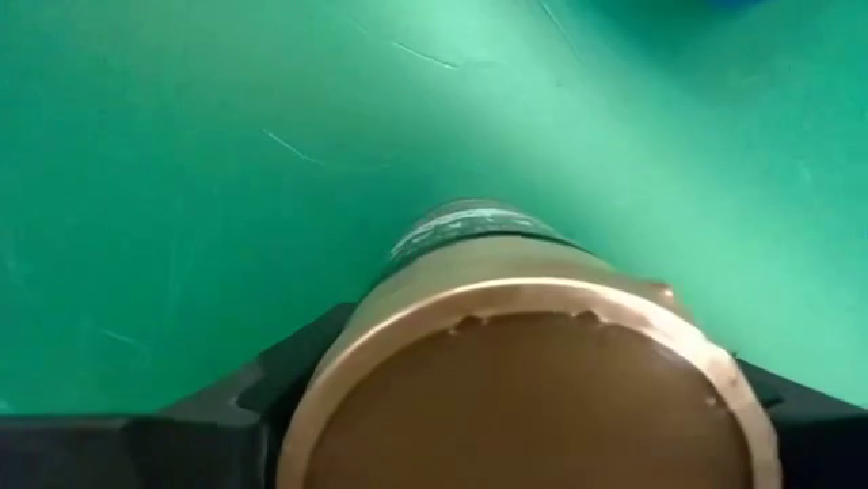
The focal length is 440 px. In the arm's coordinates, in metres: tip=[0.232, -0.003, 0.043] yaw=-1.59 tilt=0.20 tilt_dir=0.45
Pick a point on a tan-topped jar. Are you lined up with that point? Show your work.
Tan-topped jar: at (529, 374)
Spot straight below the gripper: (483, 321)
Gap right in the image ≈ 0.006 m
Gap up in the image ≈ 0.010 m (measured parallel to the ground, though from here the point appears below the landing spot)
Image right, in the arm's axes = (cos(yaw), sin(yaw)) = (cos(-1.59), sin(-1.59)) = (-0.019, -1.000)
Image up, in the arm's axes = (-sin(yaw), cos(yaw)) = (1.000, -0.019)
Move = gap right × image right + gap up × image up = 0.006 × (-0.019, -1.000) + 0.010 × (1.000, -0.019) = (0.010, -0.006) m
Goal = tip + move = (0.232, -0.003) + (0.010, -0.006) = (0.242, -0.009) m
Distance to move = √(0.010² + (-0.006)²) = 0.012 m
Lined up (within 0.02 m)? 0.012 < 0.02, so yes
